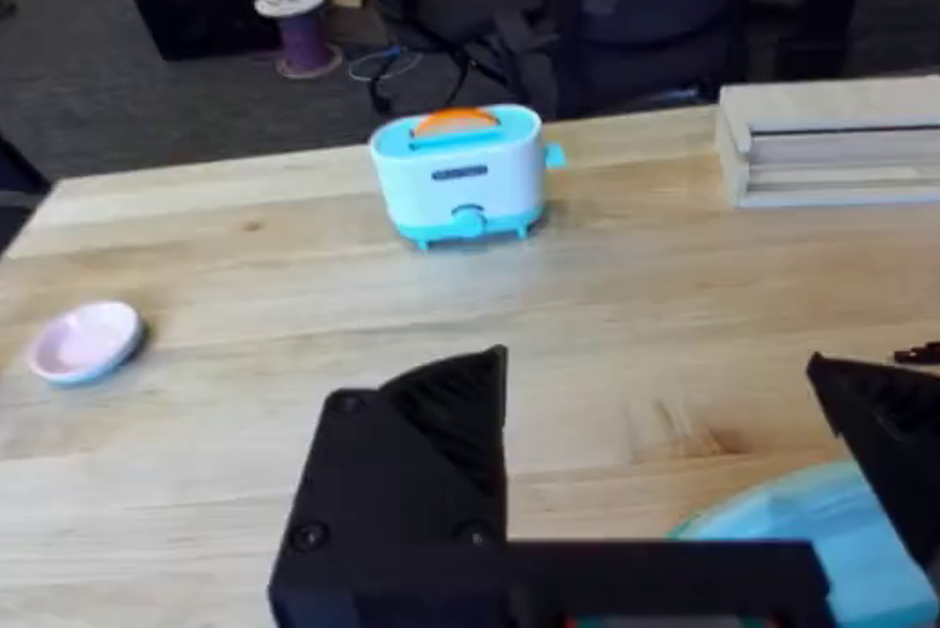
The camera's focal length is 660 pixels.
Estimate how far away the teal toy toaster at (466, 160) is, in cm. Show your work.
True span ≈ 10.5 cm
Endpoints: (461, 110), (475, 237)
Apparent span = √((475 − 461)² + (237 − 110)²) = 128 px
Distance from the camera = focal length × true span / apparent span = 660 × 10.5 / 128 = 54.1 cm
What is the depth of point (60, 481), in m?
0.441
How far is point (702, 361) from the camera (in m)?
0.442
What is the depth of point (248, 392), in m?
0.481
